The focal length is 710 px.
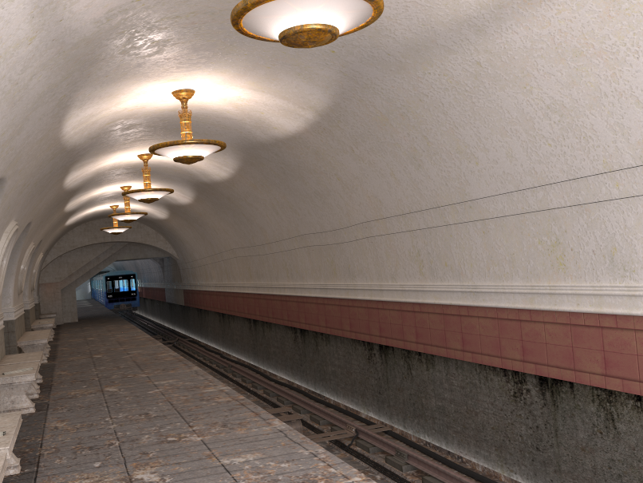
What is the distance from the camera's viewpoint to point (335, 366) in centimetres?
1313

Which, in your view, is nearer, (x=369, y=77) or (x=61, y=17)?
(x=61, y=17)

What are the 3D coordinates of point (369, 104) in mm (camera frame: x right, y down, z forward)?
(555, -1573, 8184)

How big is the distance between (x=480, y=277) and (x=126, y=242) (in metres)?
22.1

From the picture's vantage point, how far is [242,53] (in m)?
7.79

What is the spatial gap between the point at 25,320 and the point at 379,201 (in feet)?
46.0

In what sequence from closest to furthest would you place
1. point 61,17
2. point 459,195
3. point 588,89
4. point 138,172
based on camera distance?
point 61,17 < point 588,89 < point 459,195 < point 138,172

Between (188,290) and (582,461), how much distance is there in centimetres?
2221

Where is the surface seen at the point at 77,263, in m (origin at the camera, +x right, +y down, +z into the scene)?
(-9.62, 0.88, 27.66)

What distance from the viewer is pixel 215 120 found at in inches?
426

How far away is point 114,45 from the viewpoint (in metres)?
6.42

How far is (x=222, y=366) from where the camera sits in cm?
1907

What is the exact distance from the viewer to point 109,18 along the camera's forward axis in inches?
223

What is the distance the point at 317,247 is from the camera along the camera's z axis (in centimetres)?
1302

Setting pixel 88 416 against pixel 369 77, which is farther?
pixel 88 416

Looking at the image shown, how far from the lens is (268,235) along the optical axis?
51.0 feet

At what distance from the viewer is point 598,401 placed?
6.65 m

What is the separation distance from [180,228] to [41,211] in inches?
391

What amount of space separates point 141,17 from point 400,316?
18.9 ft

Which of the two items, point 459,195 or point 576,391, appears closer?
point 576,391

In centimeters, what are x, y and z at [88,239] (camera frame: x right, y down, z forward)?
(-896, -6, 2701)

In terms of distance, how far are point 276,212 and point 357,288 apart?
3.32 meters

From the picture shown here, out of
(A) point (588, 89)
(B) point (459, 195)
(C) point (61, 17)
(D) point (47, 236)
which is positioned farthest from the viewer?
(D) point (47, 236)
